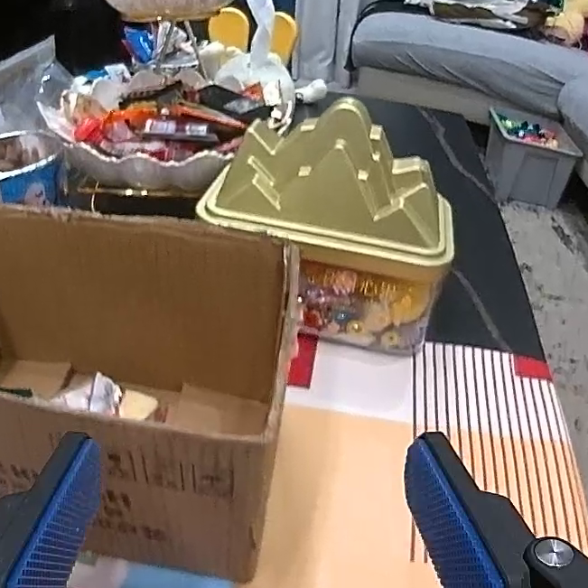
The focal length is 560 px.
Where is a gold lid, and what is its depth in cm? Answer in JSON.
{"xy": [323, 186], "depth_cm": 41.1}
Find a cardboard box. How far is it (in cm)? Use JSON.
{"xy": [2, 296], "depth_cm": 37.7}
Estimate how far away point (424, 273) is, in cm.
40.6
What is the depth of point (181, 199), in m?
0.553
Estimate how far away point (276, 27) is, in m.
1.199
